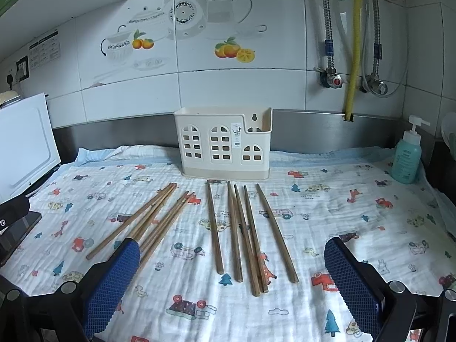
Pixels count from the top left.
* **farther target (the cream plastic holder, the white cartoon-printed cloth):** the cream plastic holder
* **the cream plastic holder physical width:** 18.7 cm
